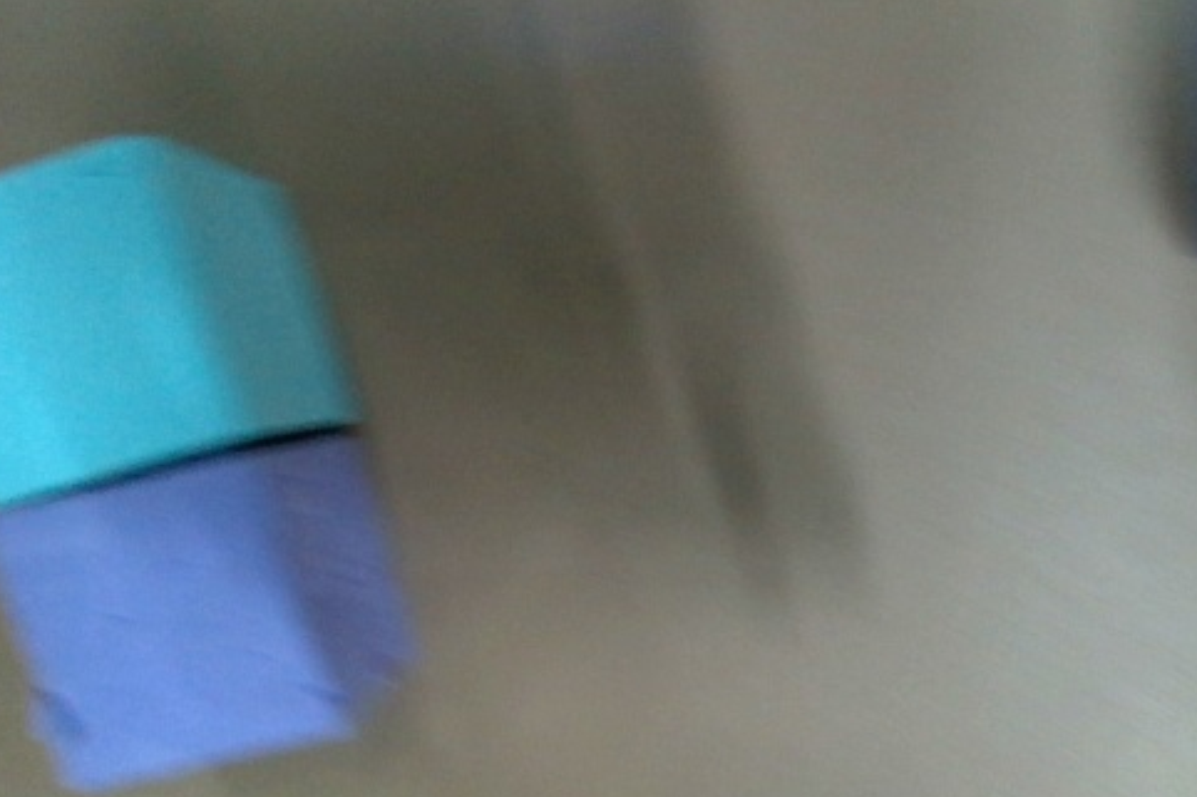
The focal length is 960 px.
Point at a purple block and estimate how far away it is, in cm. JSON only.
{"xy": [209, 607], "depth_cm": 19.8}
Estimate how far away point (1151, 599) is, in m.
0.240
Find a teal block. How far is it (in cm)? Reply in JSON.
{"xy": [127, 319], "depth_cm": 18.8}
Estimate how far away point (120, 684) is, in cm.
20.1
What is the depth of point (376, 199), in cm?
24.0
